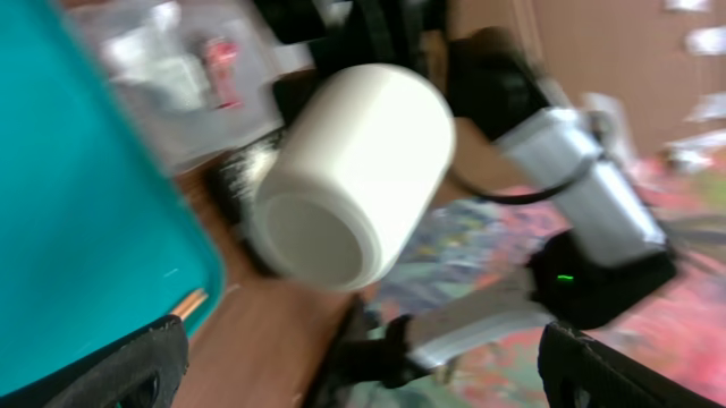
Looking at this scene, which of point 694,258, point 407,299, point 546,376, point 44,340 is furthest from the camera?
point 407,299

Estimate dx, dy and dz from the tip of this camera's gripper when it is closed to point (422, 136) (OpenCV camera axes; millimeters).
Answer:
(26, -64, 66)

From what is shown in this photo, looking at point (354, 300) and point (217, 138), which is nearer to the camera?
point (217, 138)

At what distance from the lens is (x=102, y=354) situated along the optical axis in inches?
2.75

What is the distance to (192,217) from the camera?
16.35 inches

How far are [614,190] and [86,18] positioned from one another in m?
0.524

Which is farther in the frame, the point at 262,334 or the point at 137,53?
the point at 262,334

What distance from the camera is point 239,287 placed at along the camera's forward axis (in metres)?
0.475

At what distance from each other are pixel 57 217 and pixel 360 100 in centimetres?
30.6

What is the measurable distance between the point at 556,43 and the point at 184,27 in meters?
0.710

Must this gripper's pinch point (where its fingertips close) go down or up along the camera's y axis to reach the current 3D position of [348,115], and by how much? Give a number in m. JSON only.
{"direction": "up", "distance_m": 0.071}

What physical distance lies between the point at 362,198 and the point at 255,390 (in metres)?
0.424

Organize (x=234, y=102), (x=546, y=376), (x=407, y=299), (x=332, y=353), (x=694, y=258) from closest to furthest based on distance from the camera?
(x=546, y=376), (x=234, y=102), (x=332, y=353), (x=694, y=258), (x=407, y=299)

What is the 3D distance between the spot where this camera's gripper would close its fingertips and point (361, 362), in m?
0.494

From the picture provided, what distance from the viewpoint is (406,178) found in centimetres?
14.8

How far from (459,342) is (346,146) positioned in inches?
15.40

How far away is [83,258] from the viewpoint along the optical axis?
320 millimetres

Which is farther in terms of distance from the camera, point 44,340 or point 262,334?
point 262,334

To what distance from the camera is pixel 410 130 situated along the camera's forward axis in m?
0.157

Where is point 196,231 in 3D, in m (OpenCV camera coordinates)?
(-0.191, 0.031, 0.418)

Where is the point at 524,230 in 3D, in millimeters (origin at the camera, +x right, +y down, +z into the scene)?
(444, 71, 1019)

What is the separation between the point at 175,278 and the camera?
0.393 meters

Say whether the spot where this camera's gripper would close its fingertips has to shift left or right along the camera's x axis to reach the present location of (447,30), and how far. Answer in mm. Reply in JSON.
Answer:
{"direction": "right", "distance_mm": 58}

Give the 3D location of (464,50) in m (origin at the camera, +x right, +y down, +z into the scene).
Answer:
(0.068, -0.106, 0.251)

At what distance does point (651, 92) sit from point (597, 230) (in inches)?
24.85

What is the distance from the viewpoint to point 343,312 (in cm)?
67.4

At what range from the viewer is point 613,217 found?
319 mm
